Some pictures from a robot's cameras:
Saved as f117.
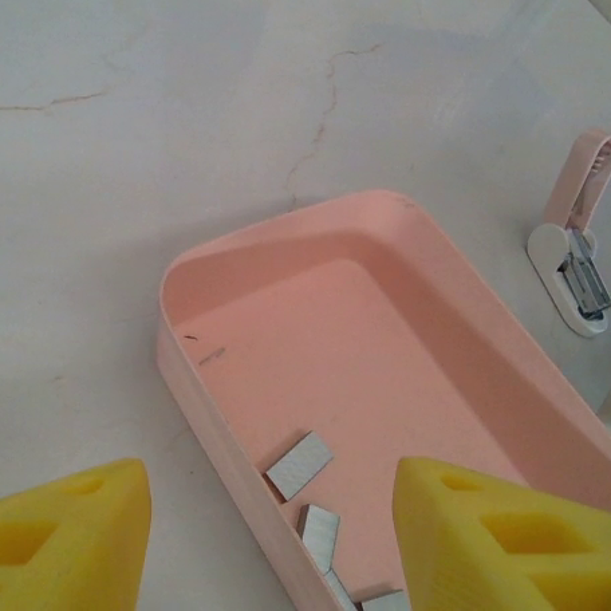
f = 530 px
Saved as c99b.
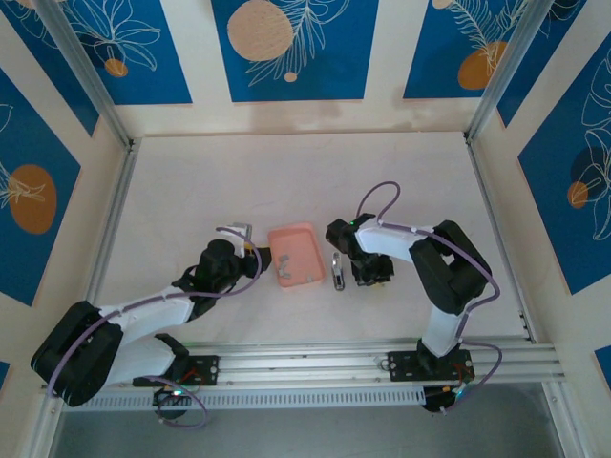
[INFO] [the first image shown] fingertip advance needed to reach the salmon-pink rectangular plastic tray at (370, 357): 0.13 metres
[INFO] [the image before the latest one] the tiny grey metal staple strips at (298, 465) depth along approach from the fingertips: 0.07 metres
